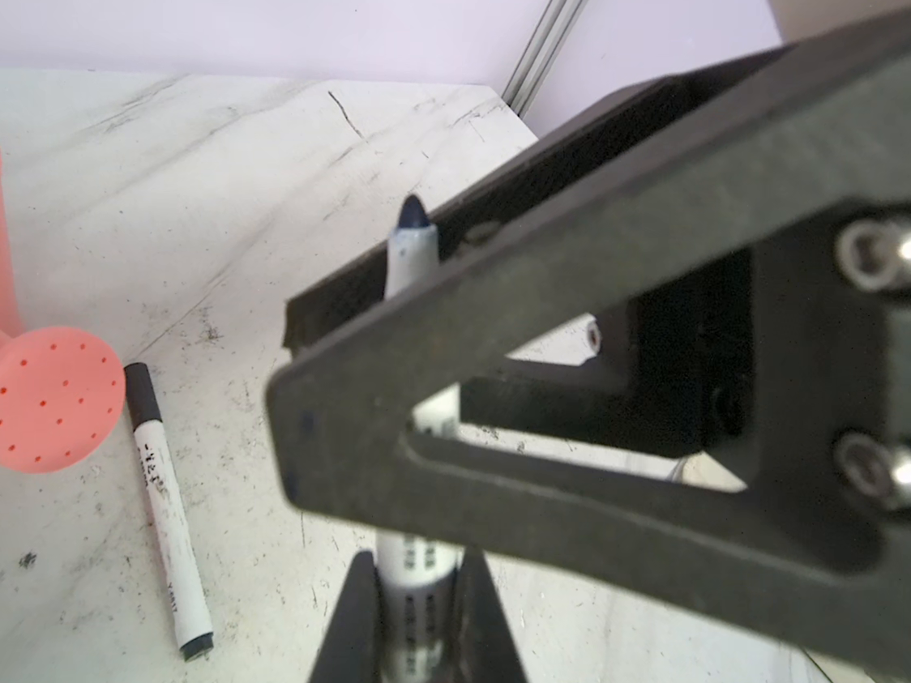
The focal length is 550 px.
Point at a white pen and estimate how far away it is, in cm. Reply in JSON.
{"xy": [185, 591], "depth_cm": 23.8}
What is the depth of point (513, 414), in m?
0.10
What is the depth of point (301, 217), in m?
0.44
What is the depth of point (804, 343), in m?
0.06
